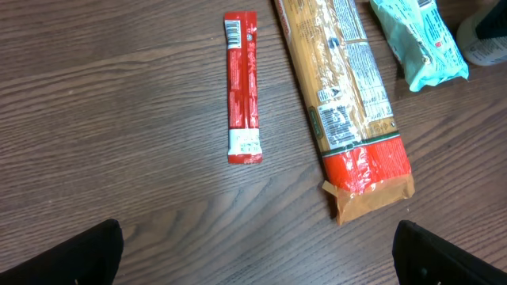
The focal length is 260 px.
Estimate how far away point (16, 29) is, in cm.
23.7
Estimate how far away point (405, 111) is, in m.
0.29
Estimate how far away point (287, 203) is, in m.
0.26
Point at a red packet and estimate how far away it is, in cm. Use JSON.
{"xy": [245, 151], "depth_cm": 25.0}
